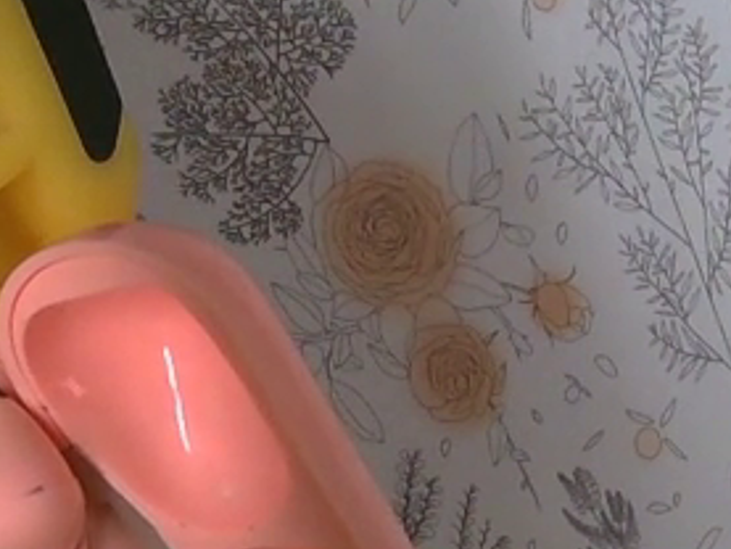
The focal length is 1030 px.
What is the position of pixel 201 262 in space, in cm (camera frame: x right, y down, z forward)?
(-1.2, -0.1, 7.8)

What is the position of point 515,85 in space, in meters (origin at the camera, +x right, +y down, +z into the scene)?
(0.041, -0.053, 0.309)

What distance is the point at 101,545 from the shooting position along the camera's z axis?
8.9 centimetres

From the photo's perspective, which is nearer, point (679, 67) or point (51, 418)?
point (51, 418)

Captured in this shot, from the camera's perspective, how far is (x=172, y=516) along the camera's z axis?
86mm

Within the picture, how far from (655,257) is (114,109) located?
0.817 feet

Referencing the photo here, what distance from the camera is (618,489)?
0.986 feet

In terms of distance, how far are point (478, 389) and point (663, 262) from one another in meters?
0.074

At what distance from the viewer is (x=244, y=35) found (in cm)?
27.6

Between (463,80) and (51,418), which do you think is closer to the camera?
(51,418)

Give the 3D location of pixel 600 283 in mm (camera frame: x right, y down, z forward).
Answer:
(66, 3, 309)

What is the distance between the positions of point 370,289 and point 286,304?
2.4 centimetres

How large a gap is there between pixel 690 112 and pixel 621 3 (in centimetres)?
3.9

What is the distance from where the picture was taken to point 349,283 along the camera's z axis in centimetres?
27.6

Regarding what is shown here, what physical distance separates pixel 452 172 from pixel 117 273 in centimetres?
22.5

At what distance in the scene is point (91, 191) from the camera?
0.308 feet

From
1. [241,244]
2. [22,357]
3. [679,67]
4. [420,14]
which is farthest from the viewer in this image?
[679,67]

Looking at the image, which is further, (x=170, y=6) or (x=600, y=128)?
(x=600, y=128)

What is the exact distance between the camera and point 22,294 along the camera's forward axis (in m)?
0.078

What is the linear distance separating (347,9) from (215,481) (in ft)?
0.737

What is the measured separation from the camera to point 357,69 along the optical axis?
28.8 cm

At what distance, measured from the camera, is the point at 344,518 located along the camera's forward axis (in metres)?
0.084

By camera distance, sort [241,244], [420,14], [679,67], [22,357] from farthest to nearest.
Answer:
1. [679,67]
2. [420,14]
3. [241,244]
4. [22,357]
